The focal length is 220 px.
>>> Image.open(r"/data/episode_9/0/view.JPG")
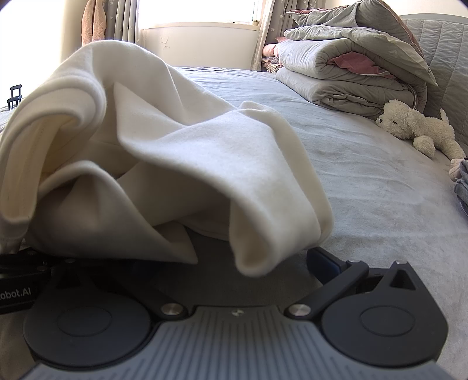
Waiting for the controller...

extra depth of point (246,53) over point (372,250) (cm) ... 188.2
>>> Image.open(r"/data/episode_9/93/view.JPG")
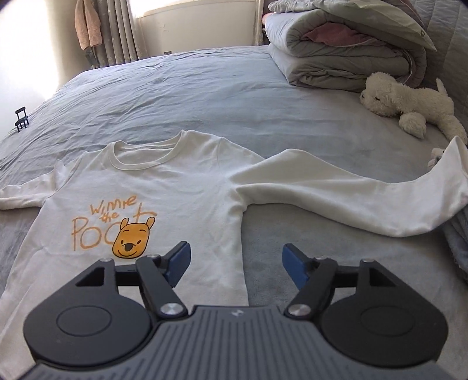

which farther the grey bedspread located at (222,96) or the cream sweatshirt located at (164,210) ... grey bedspread
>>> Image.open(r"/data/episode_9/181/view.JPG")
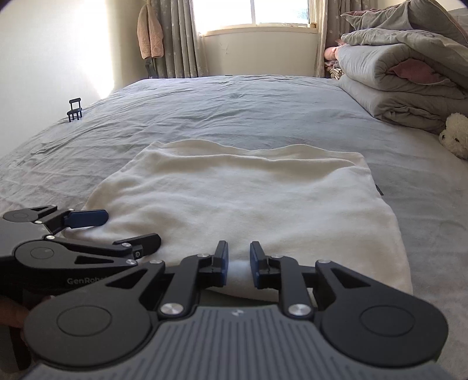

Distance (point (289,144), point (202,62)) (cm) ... 235.6
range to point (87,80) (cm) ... 154.5
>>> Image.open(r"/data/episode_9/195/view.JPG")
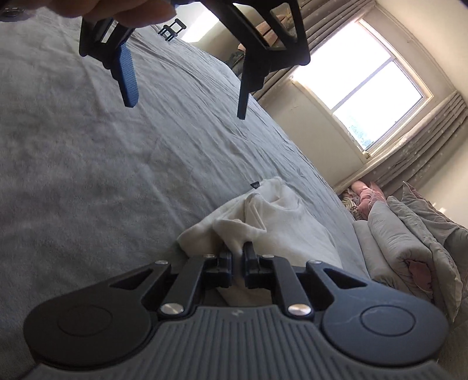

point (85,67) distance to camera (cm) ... 18.1
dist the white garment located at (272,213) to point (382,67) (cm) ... 295.8
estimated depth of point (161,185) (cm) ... 17.3
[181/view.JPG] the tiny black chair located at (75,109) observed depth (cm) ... 84.6
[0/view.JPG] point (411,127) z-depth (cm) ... 42.4
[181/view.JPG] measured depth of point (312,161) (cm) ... 28.5
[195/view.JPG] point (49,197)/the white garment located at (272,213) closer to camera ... point (49,197)
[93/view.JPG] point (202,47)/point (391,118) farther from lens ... point (202,47)
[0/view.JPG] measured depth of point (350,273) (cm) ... 7.4
